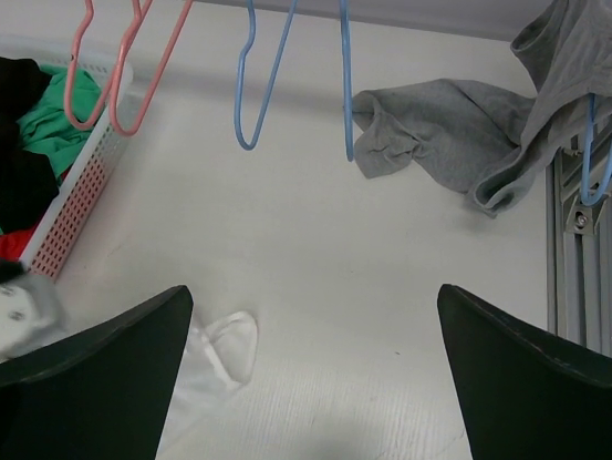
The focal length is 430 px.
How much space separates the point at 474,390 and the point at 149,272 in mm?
505

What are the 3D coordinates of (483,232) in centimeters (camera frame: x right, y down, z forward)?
(22.8, 0.3, 55.0)

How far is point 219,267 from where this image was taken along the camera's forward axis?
0.553 metres

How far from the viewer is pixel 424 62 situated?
67.8 cm

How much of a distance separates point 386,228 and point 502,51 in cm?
36.7

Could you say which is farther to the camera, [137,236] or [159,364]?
[137,236]

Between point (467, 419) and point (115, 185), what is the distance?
1.964 ft

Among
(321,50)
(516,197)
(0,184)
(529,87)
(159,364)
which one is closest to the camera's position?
(159,364)

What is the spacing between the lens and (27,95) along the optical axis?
1.798 feet

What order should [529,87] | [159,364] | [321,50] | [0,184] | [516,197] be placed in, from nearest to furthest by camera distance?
[159,364]
[516,197]
[0,184]
[529,87]
[321,50]

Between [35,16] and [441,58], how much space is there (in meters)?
0.704

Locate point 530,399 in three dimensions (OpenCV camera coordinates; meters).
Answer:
(0.046, 0.034, 0.085)

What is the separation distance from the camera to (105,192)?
61.3 cm

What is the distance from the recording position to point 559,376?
0.074 m

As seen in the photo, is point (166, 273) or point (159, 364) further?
point (166, 273)

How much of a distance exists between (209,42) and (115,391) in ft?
2.385

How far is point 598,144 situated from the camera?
44.3 cm

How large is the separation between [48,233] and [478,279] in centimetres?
50.2

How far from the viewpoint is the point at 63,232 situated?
1.738ft

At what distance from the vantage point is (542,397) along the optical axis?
0.080 metres

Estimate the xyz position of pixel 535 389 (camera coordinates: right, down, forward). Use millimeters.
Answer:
(45, 32, 83)

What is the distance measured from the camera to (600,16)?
28.4 centimetres

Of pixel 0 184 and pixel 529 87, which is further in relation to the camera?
pixel 529 87
